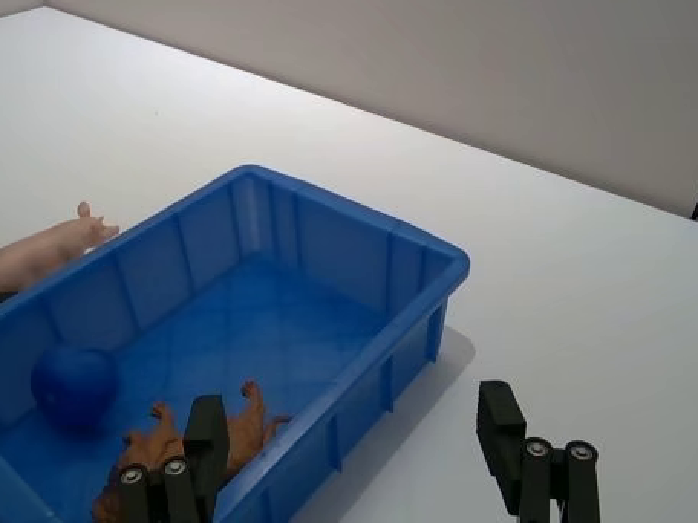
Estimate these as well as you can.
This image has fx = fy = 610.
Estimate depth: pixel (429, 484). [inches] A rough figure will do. 12 in.
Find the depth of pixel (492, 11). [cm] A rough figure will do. 52 cm.
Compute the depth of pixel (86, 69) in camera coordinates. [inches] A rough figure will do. 29 in.
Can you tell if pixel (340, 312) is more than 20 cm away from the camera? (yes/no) Yes.
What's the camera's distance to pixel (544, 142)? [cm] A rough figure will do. 55 cm.
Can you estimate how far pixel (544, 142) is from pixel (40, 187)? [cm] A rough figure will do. 46 cm.
